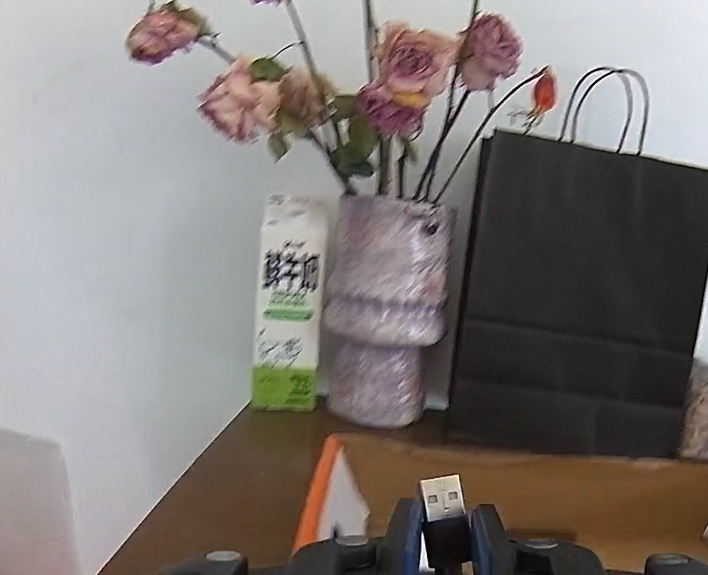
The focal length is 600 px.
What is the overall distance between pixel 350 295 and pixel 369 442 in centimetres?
22.6

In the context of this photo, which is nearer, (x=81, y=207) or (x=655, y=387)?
(x=655, y=387)

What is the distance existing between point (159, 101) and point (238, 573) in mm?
764

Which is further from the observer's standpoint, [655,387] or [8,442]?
[8,442]

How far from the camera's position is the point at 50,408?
32.82 inches

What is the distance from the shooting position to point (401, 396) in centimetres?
63.8

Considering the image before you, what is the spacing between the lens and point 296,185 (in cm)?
73.1

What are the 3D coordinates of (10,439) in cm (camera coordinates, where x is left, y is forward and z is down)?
(58.2, 85.4, 22.6)

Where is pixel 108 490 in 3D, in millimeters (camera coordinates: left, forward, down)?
(391, 835, 298)

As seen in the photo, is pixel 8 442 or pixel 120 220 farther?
pixel 8 442

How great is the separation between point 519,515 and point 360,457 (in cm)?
13.0

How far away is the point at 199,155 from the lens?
74.6cm

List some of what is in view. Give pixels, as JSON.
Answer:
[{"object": "black USB cable", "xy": [445, 514]}]

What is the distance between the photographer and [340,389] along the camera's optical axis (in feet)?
2.138

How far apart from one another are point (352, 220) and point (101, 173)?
0.397 meters

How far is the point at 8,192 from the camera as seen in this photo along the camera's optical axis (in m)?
0.801

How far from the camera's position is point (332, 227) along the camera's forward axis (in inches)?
25.60

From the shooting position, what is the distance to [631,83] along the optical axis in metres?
0.647
